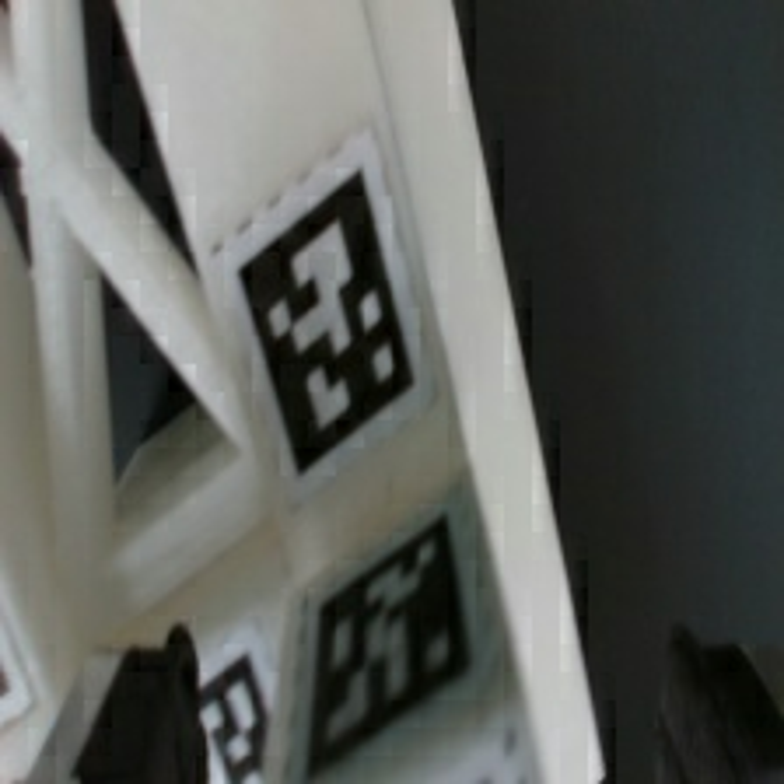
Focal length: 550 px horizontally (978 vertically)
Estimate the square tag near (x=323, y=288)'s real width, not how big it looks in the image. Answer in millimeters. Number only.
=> 27
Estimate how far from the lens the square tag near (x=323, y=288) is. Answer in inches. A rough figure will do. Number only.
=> 3
